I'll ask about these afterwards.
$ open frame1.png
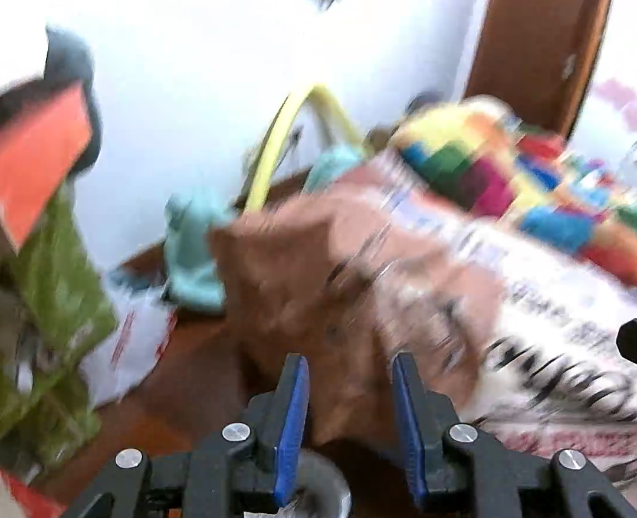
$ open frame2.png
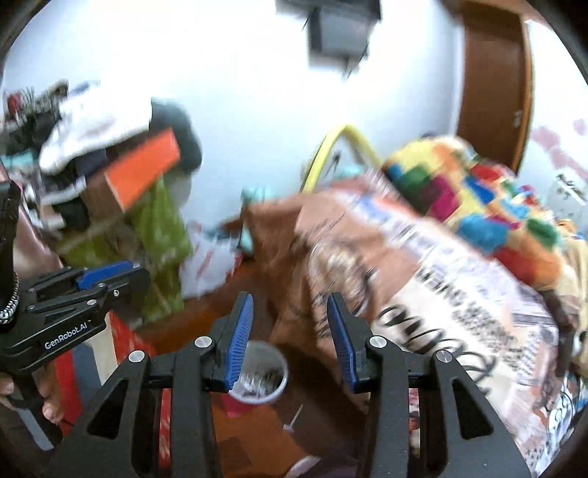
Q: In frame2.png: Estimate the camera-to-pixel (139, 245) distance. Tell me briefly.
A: Looks like 24in.
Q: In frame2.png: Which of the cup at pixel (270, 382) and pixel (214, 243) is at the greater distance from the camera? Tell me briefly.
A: Pixel (214, 243) is farther.
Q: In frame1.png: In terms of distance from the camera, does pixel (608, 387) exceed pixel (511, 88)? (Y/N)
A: N
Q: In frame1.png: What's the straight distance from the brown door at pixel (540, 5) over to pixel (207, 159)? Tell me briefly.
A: approx 109in
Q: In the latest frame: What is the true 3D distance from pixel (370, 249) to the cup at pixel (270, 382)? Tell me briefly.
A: My estimate is 22in.
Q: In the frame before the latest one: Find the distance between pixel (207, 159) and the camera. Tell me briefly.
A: 46in.
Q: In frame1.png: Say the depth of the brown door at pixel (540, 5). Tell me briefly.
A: The brown door at pixel (540, 5) sits about 76in away.
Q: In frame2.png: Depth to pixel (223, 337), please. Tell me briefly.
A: The camera is 3in from pixel (223, 337).
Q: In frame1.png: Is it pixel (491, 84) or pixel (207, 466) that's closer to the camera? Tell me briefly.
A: Pixel (207, 466) is closest.
